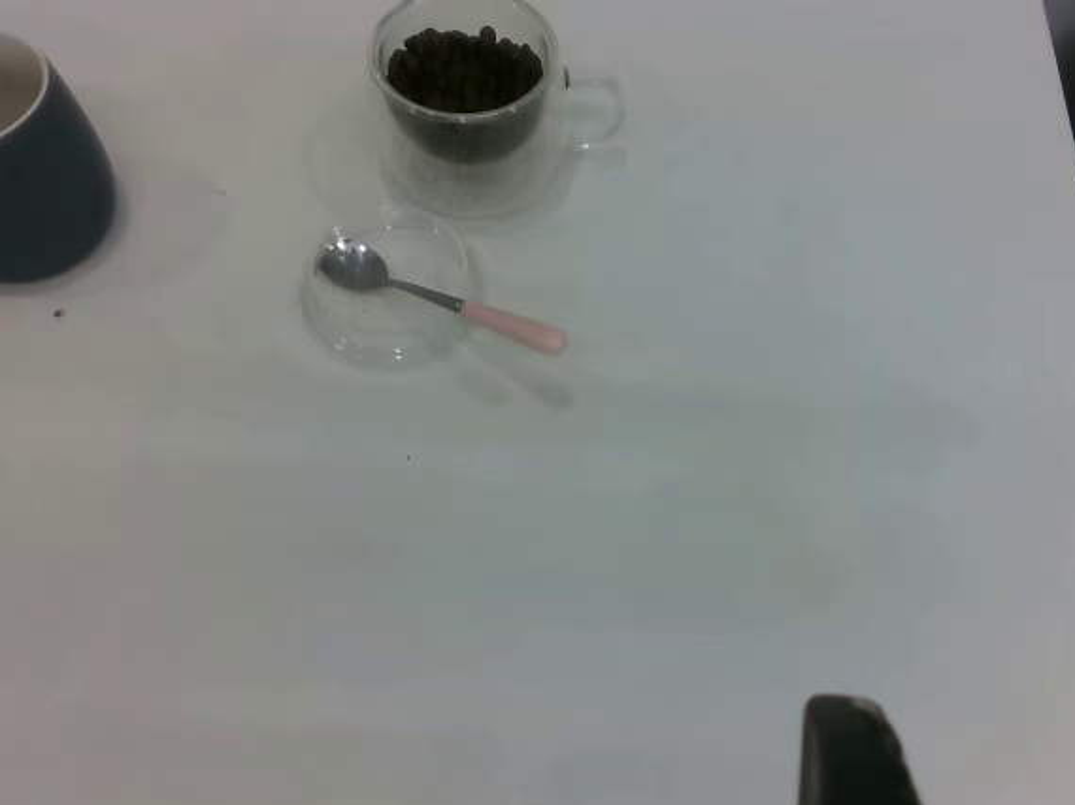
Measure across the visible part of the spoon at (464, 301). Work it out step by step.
Physical size: about 12.9 cm
Opposite edges: (321, 255), (565, 334)
Apparent size = sqrt((565 - 321)^2 + (334 - 255)^2) = 256 px
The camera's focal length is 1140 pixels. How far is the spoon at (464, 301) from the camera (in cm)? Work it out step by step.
Depth = focal length * physical size / apparent size = 1140 * 12.9 / 256 = 57.4 cm
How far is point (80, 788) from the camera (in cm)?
44.1
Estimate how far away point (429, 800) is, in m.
0.445
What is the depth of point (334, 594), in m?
0.482
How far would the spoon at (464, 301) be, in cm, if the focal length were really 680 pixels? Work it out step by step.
Depth = focal length * physical size / apparent size = 680 * 12.9 / 256 = 34.3 cm
